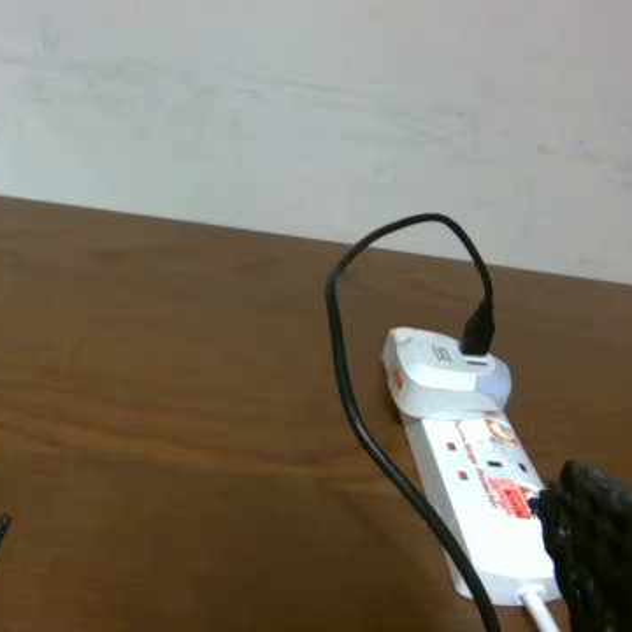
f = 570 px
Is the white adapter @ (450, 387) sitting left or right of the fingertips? right
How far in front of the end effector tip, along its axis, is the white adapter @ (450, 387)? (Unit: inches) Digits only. 8.5
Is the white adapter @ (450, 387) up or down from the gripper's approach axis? down
